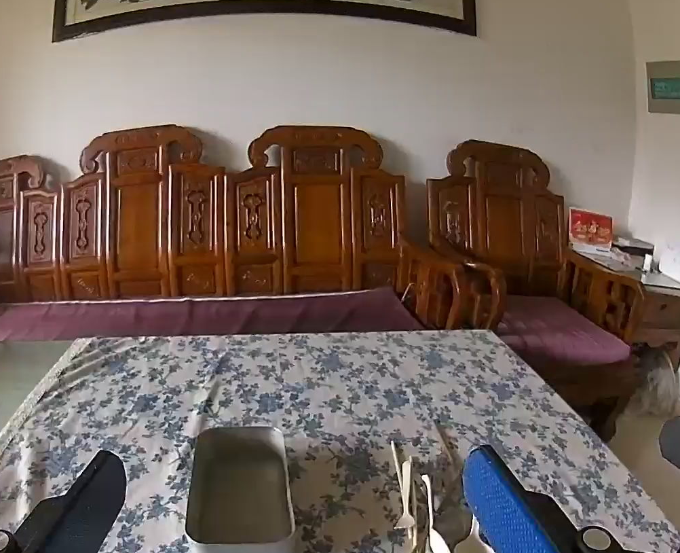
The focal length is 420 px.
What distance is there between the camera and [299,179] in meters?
1.562

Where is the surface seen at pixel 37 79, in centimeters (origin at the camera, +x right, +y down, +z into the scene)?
(-124.7, -91.5, 130.6)

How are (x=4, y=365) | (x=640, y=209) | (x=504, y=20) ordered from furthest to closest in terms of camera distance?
1. (x=640, y=209)
2. (x=504, y=20)
3. (x=4, y=365)

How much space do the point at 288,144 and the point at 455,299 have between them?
866 mm

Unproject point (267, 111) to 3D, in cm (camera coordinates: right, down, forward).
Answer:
(-26.6, -65.2, 153.4)

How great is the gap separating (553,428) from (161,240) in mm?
1423

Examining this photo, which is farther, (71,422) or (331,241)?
(331,241)

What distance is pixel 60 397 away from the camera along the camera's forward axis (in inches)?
25.06

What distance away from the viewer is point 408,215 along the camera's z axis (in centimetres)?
169.8

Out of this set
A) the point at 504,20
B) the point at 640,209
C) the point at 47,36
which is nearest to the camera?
the point at 47,36

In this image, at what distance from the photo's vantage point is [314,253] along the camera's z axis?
5.207 ft

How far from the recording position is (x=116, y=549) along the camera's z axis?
13.99 inches

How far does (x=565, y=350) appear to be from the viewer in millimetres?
1172

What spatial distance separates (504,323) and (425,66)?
1.067 meters

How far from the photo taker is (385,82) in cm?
156.7

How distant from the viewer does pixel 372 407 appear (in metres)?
0.695

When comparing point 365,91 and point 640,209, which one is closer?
point 365,91

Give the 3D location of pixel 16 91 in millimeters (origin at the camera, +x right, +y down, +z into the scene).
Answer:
(-1362, -887, 1293)

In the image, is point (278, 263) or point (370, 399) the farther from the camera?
point (278, 263)

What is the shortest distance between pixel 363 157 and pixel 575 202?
108.9 cm

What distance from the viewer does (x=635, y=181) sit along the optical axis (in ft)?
5.987

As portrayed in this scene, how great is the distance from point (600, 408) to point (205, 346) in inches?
56.54

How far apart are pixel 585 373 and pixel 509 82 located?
1253 millimetres
